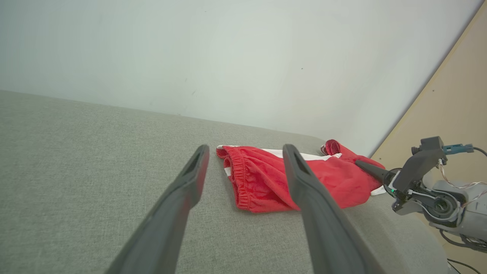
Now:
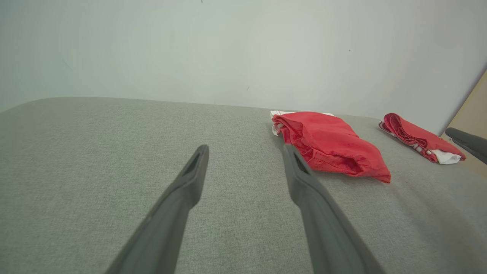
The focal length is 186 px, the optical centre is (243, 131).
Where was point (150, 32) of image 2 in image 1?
[70, 9]
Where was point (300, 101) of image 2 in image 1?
[248, 114]
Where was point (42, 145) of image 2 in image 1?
out of view
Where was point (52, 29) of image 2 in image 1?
out of view
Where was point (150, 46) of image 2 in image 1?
[69, 26]
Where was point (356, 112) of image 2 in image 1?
[300, 129]
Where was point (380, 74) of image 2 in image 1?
[325, 97]
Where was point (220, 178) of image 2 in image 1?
[105, 238]
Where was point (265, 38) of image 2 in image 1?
[216, 43]
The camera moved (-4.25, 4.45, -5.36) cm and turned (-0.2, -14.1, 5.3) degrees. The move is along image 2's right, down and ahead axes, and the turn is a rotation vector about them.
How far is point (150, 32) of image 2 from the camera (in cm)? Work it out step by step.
In image 1: (70, 9)
Lens distortion: too large to triangulate
Estimated depth ≈ 55.7 cm
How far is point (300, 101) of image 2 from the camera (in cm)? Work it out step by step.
In image 1: (248, 114)
Lens distortion: small
With the camera's turn undone = (248, 114) rotated by (0.2, 14.1, -5.3) degrees = (293, 110)
Disparity in y = 110 - 101 = 9 px, too small to triangulate
Estimated depth ≈ 77.0 cm
